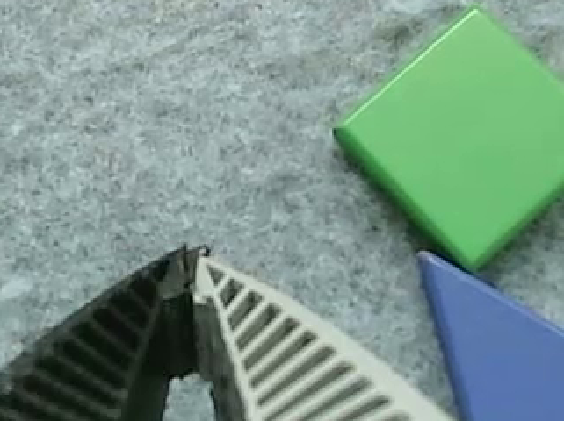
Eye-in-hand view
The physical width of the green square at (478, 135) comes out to 3.5 centimeters.
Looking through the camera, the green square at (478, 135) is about 13.7 centimeters away.
